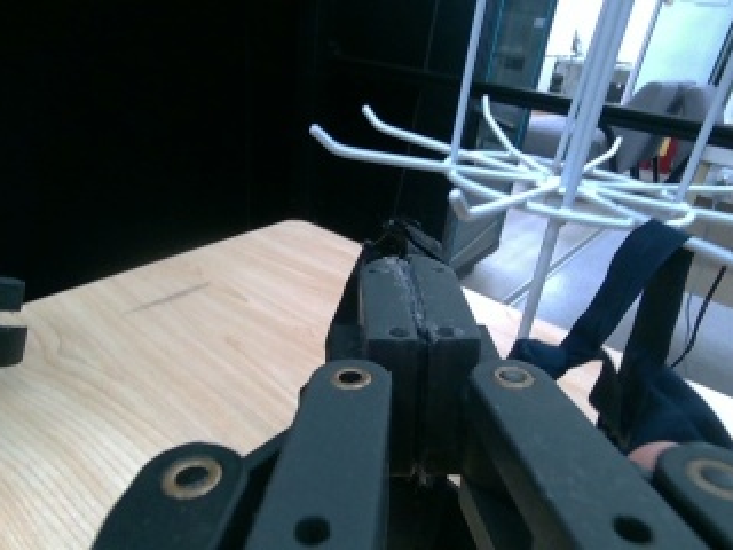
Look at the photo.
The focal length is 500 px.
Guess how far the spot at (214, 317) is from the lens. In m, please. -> Around 0.453 m.
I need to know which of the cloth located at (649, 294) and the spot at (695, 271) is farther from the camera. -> The spot at (695, 271).
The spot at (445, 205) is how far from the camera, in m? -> Around 1.575 m.
